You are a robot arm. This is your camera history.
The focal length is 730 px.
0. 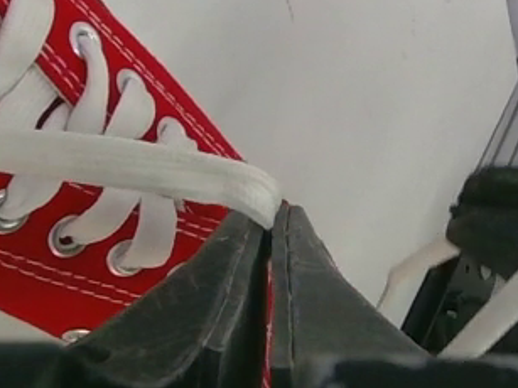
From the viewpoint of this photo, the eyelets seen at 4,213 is 0.152 meters away.
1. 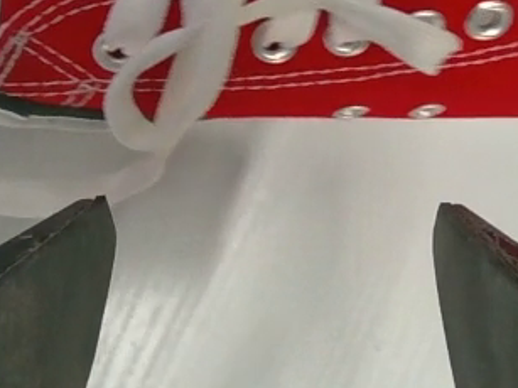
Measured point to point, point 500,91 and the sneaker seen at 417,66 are 0.027 meters apart.
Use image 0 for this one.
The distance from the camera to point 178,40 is 0.262 meters.
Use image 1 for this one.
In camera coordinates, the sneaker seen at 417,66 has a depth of 0.158 meters.
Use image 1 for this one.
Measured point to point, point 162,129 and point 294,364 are 0.101 meters apart.
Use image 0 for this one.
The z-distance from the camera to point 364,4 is 0.380 meters.
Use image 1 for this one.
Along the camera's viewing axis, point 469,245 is 0.118 meters out.
